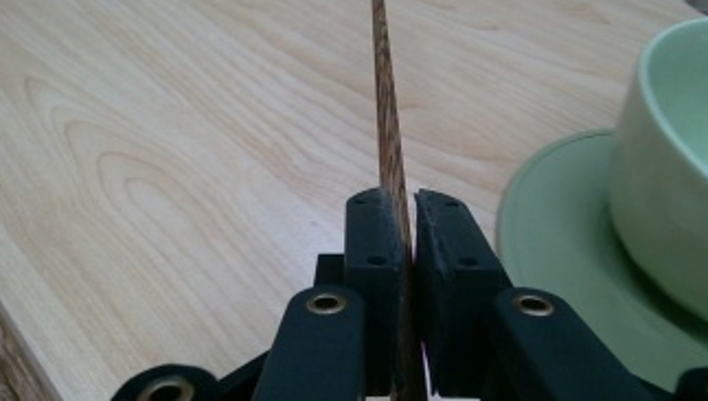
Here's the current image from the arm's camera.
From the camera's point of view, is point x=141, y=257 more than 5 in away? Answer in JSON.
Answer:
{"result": true}
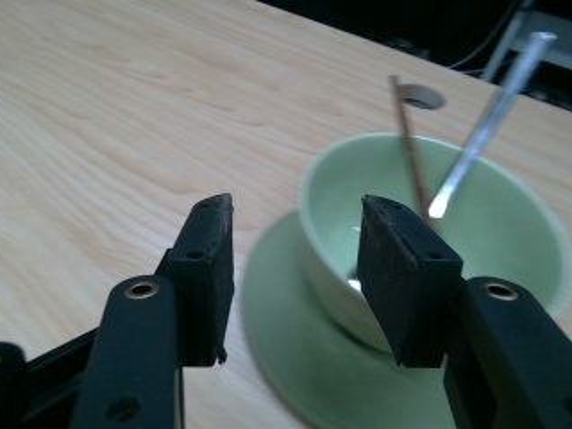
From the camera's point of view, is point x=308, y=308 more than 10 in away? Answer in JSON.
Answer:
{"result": false}
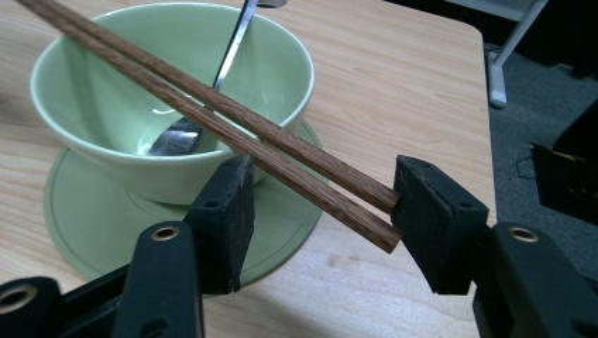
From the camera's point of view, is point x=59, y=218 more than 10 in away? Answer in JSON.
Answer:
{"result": false}
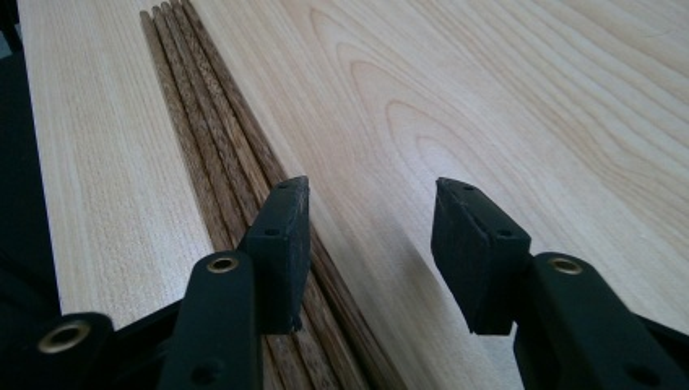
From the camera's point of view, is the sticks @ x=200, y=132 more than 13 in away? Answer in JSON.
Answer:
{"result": false}
